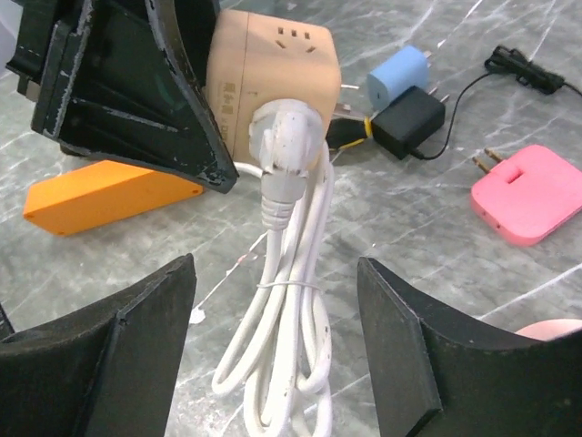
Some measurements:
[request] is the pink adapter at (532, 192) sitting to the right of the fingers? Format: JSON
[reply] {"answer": true}
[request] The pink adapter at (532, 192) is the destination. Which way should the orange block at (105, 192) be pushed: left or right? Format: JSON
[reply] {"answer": "right"}
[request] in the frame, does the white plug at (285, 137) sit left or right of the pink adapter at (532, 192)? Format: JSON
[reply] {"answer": "left"}
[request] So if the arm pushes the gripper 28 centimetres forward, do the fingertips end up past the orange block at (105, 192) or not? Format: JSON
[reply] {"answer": true}
